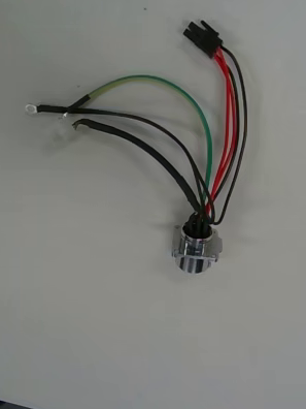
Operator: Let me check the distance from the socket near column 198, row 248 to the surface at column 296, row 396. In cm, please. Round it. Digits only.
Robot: 14
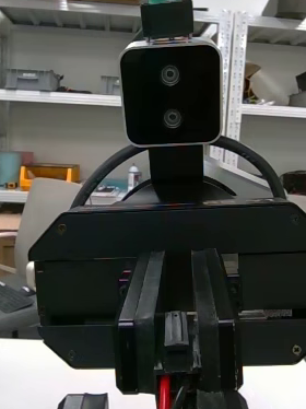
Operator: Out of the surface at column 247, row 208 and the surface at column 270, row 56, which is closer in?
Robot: surface at column 247, row 208
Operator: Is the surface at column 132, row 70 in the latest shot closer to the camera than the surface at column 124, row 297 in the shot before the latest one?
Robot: yes
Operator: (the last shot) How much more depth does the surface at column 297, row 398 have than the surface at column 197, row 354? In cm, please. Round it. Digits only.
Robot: 68
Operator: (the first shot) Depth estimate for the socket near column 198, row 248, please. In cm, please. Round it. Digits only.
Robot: 28
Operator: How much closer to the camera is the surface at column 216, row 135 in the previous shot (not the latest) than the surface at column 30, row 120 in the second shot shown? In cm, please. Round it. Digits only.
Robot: 272
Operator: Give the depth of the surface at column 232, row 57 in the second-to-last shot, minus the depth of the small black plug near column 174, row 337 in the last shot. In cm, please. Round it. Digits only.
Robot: 15
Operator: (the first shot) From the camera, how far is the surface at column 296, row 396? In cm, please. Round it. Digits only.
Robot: 31
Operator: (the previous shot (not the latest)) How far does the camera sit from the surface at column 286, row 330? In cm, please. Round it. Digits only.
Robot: 30
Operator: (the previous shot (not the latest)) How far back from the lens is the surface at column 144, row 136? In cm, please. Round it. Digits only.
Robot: 29
